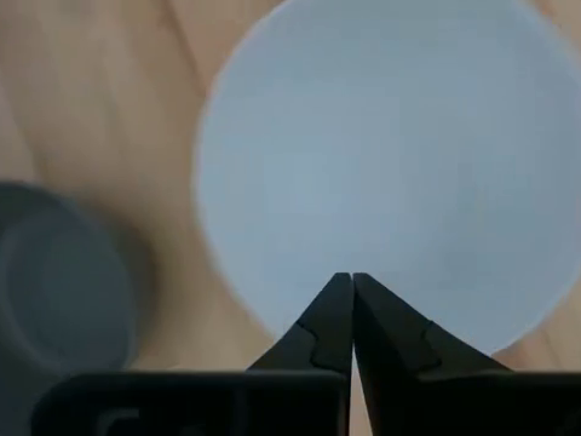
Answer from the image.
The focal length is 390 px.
point [554, 282] distance from viewpoint: 16 centimeters
depth at point [283, 354]: 6 centimeters
farthest of point [396, 302] and point [6, 227]: Point [6, 227]
3D distance between point [283, 354] and point [6, 227]: 30 centimeters
real distance point [88, 96] to point [159, 264]: 13 centimeters
camera range to point [88, 96]: 29 centimeters
camera range to point [159, 264]: 29 centimeters
depth reading for point [126, 332]: 30 centimeters
